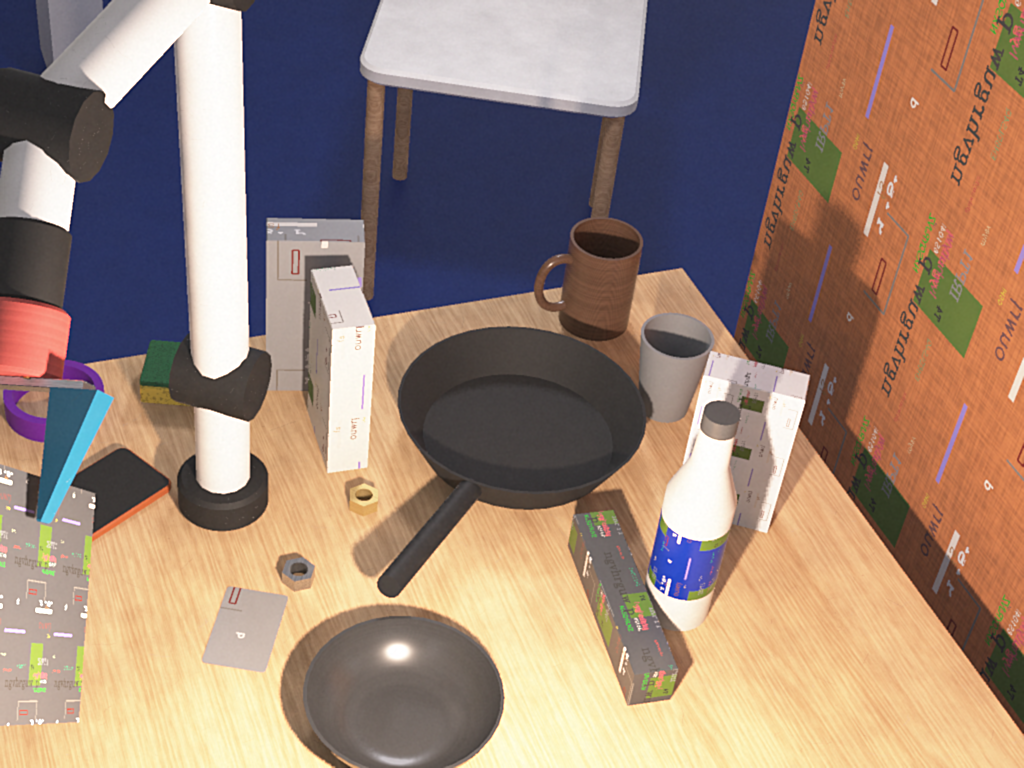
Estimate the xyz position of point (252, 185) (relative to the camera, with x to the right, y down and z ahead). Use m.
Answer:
(-0.485, -0.371, 3.075)

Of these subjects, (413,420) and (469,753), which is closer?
(469,753)

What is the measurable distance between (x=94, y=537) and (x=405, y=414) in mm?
308

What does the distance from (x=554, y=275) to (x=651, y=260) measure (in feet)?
0.636

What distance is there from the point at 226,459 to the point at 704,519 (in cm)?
41.9

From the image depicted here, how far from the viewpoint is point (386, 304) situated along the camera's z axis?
284.6 cm

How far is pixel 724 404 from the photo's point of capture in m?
1.319

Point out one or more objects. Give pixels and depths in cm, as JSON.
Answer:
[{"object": "cup", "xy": [667, 373], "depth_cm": 159.3}, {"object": "card", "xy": [245, 629], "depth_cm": 139.1}]

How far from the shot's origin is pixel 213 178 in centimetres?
123.5

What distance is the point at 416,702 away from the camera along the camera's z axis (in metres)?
1.347

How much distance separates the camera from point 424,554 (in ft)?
4.571

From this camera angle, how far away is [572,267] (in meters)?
1.692

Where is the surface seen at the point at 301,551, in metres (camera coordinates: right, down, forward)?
(-0.188, 0.149, 1.465)

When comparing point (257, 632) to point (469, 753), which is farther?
point (257, 632)

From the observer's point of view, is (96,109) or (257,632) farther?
(257,632)

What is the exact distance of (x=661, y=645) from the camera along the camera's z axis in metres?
1.369

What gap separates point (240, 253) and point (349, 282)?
196mm

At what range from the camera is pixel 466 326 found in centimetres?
172.9
